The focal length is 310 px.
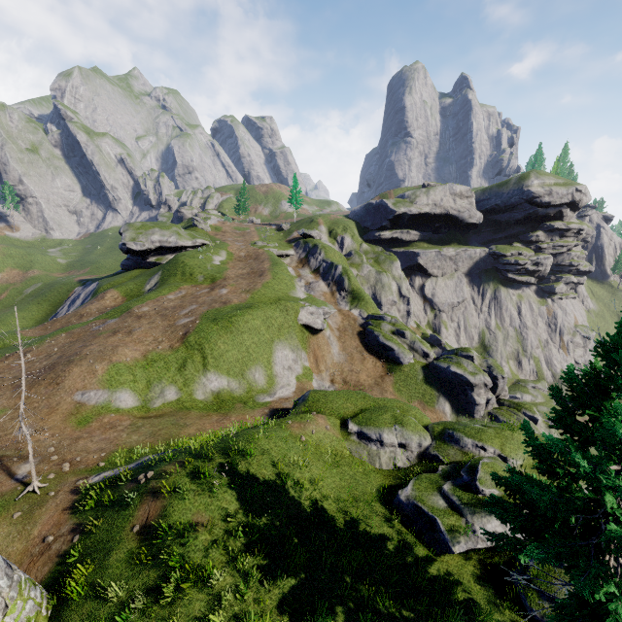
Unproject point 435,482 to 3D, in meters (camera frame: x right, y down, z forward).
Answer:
(6.37, 8.75, 15.86)

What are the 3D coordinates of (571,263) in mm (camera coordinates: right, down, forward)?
(55798, -10079, 66500)

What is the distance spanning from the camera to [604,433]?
23.3ft

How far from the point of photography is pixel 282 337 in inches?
1235

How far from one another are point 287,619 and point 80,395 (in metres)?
20.1

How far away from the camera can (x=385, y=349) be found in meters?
35.3

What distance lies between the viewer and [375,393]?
31.5 meters

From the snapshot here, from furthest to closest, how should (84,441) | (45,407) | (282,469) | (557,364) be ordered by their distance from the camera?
(557,364) → (45,407) → (84,441) → (282,469)

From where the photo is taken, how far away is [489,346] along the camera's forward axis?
62469 mm

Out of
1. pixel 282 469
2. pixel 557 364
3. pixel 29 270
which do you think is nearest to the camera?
pixel 282 469

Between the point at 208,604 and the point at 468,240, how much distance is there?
79073 millimetres

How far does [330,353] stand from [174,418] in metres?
17.3

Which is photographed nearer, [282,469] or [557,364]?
[282,469]

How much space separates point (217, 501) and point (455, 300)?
6165cm

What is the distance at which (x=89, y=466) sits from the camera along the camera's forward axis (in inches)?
666

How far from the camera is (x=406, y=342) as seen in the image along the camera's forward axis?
118 feet

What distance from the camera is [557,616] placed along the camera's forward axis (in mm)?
8500

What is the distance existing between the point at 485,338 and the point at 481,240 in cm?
2404

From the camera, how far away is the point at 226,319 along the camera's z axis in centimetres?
2956

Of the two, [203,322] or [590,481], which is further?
[203,322]

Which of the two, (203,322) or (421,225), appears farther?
(421,225)

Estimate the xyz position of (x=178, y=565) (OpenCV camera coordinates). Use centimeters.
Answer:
(-451, 864, 1057)

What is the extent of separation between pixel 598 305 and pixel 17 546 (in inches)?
3976
